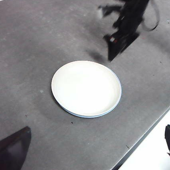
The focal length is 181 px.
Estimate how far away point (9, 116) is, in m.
0.481
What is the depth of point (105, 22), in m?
0.767
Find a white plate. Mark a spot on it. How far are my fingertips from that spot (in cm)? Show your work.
Where the fingertips would meet: at (100, 130), depth ≈ 12.3 cm
White plate: at (86, 88), depth ≈ 55.8 cm
Ahead = object depth − fingertip depth = 55.8 − 12.3 = 43.5 cm
Right of the fingertips ≈ -3.8 cm
Down from the fingertips ≈ -2.6 cm
Straight-line distance = √(ahead² + right² + down²) = √(43.5² + (-3.8)² + (-2.6)²) = 43.7 cm
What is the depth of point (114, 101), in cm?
53.5
